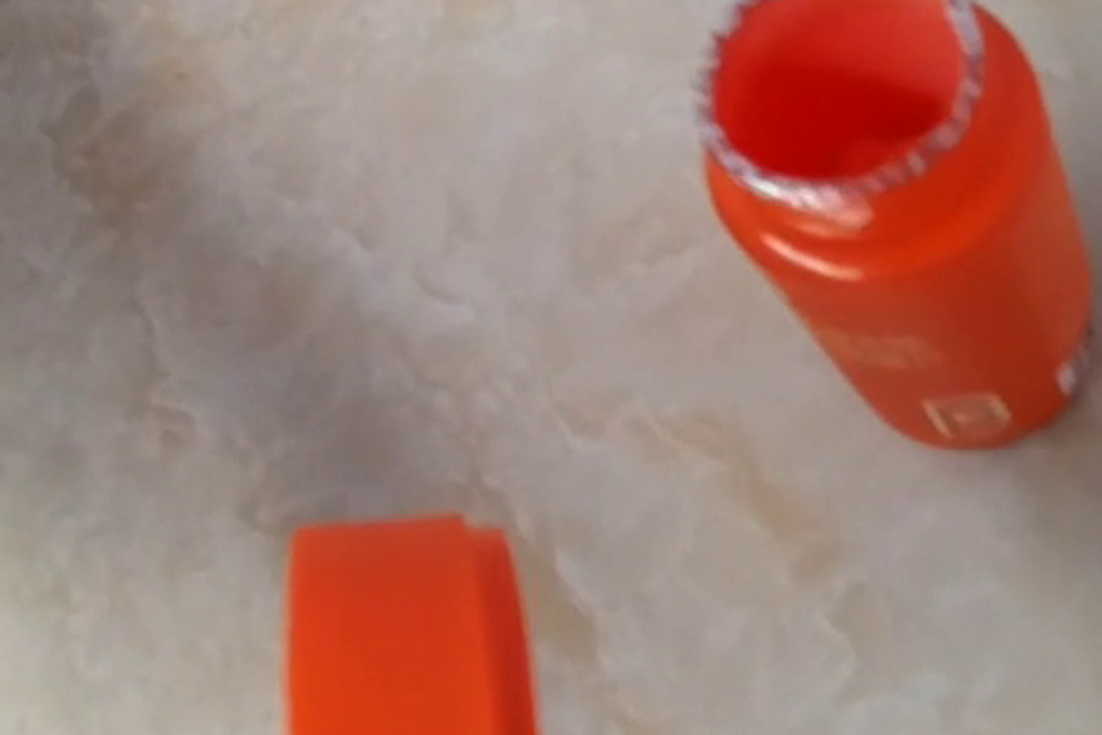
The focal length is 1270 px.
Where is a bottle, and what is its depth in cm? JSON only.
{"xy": [887, 172], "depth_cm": 15.9}
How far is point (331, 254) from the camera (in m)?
0.351
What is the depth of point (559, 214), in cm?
31.5
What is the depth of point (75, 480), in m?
0.372
